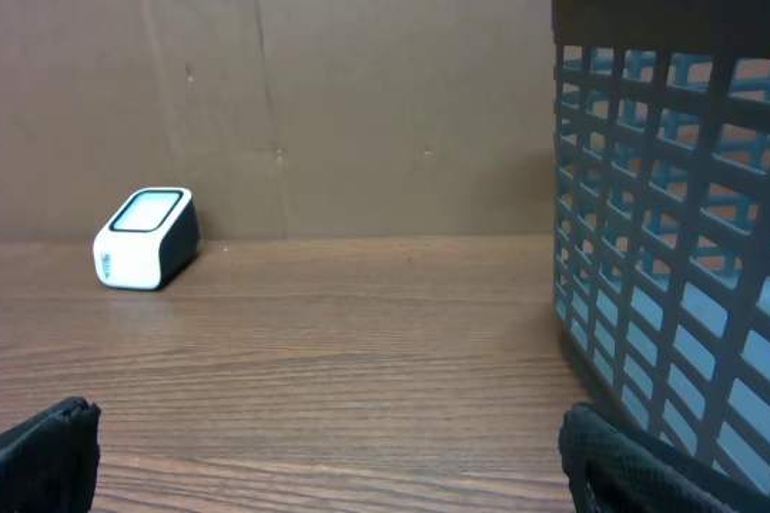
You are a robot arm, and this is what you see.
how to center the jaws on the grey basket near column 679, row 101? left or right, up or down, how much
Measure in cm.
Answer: right: 14.0 centimetres, then up: 5.0 centimetres
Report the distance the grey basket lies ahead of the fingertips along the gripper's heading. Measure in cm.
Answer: 12.9 centimetres
